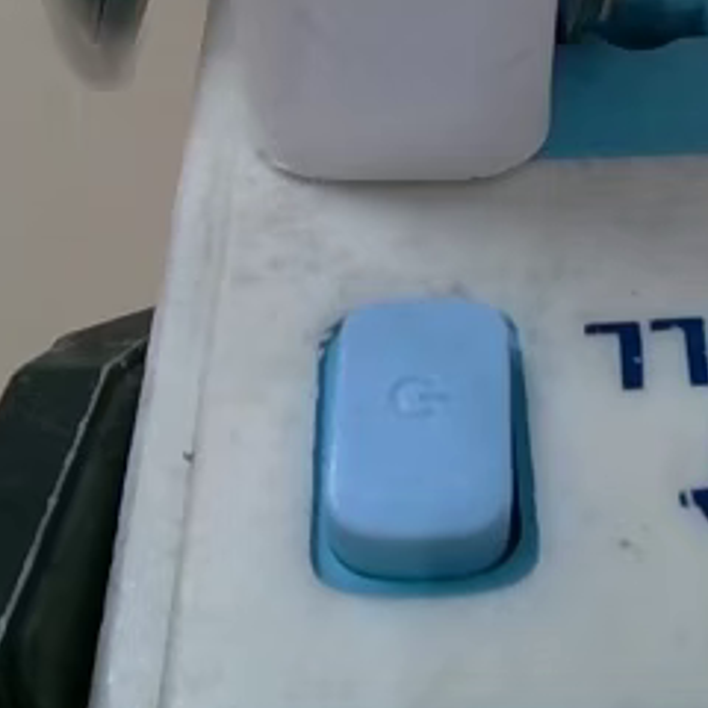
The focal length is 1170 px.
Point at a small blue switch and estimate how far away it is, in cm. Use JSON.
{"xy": [417, 482], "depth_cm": 6.5}
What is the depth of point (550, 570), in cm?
6.5
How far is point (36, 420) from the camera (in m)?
0.072
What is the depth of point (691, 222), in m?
0.081
